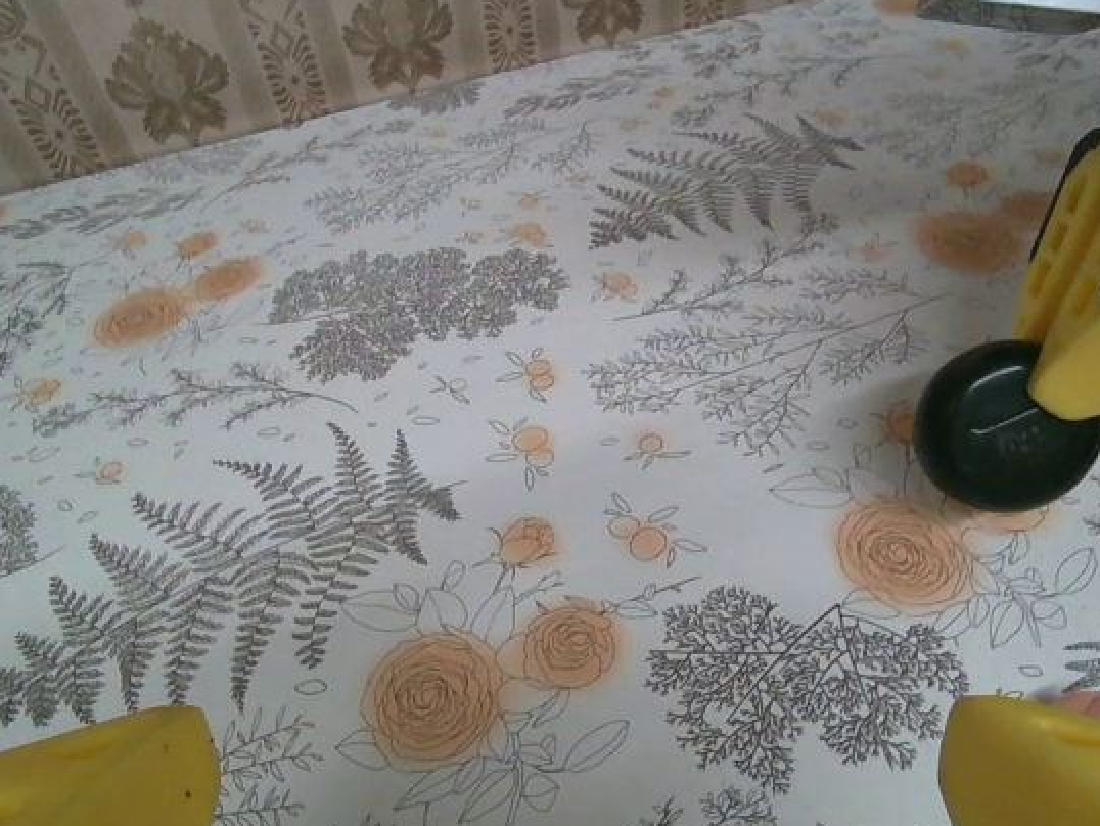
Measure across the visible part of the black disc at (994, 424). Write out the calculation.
Actual span ≈ 4.8 cm
Edge pixels: (943, 369), (1059, 496)
Span in the image = sqrt((1059 - 943)^2 + (496 - 369)^2) = 172 px
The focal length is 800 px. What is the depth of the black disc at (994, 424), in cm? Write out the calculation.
Distance from the camera = focal length * actual span / span in the image = 800 * 4.8 / 172 = 22.3 cm
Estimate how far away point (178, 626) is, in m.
0.247
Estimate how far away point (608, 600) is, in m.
0.241
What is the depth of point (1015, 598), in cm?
23.1
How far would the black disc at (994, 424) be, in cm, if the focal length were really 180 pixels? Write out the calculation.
Distance from the camera = focal length * actual span / span in the image = 180 * 4.8 / 172 = 5.0 cm
